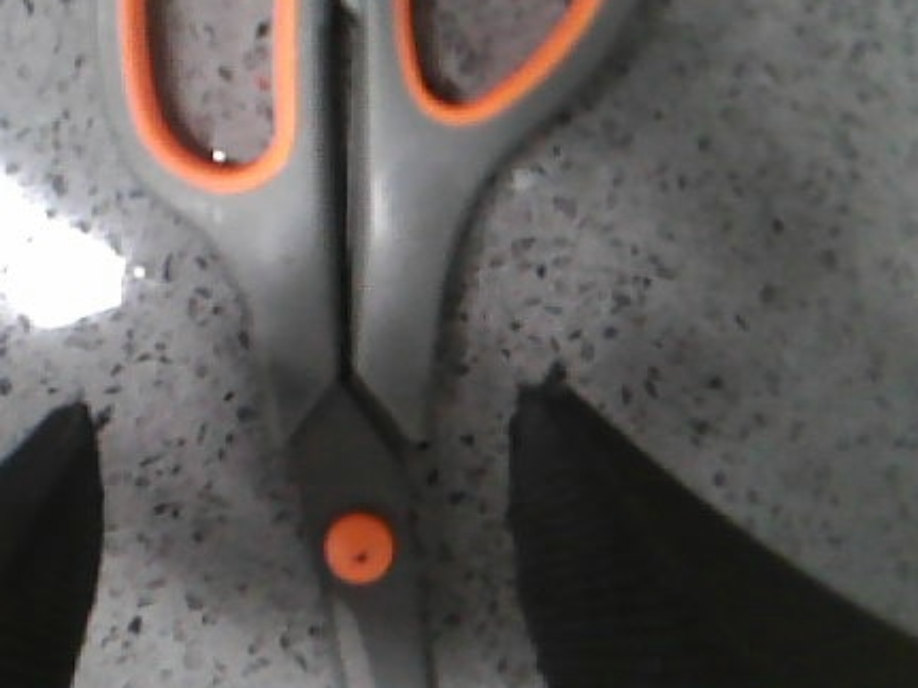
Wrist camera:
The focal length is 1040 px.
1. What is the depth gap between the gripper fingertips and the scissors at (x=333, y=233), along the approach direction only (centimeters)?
3.9 centimeters.
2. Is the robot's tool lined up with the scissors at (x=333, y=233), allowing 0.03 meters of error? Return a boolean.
True
